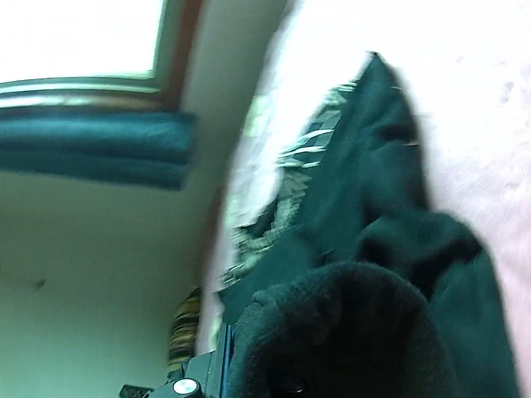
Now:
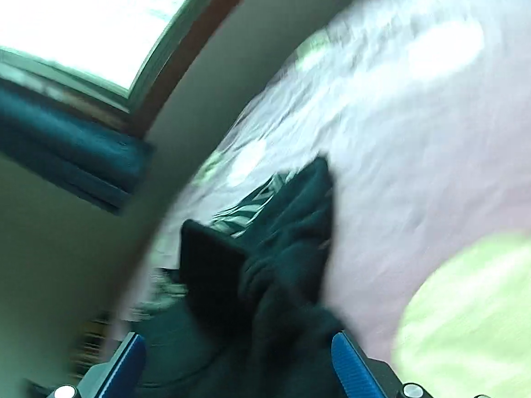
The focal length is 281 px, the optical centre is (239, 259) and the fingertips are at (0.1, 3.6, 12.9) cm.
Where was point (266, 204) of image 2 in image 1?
[336, 122]
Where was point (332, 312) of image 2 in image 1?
[449, 214]
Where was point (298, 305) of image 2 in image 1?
[409, 212]
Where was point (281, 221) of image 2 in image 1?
[356, 129]
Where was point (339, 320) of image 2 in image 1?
[460, 222]
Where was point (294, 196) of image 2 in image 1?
[360, 100]
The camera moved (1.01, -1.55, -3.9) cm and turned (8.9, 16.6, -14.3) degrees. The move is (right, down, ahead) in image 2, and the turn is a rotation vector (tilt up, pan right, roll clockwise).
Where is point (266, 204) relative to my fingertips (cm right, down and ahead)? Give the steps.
Match in image 1: (336, 122)
Lens distortion: too large to triangulate
Depth by eye ~ 31.6 cm
Right of the camera = (x - centre x) * depth / focal length = (266 - 239) * 31.6 / 281 = 3.0 cm
Down from the camera = (y - centre y) * depth / focal length = (204 - 259) * 31.6 / 281 = -6.2 cm
Offset = (right, down, depth) - fingertips = (3.0, -6.2, 31.6) - (0.1, 3.6, 12.9) = (2.9, -9.8, 18.7) cm
Would closing now pinch that exact spot? no
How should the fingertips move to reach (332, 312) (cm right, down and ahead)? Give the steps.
Match in image 1: (449, 214)
Lens distortion: too large to triangulate
Depth by eye ~ 18.5 cm
Right of the camera ~ 6.4 cm
Down from the camera ~ 3.6 cm
Offset = (right, down, depth) - fingertips = (6.4, 3.6, 18.5) - (0.1, 3.6, 12.9) = (6.3, 0.0, 5.6) cm
Would closing now pinch that exact spot? no
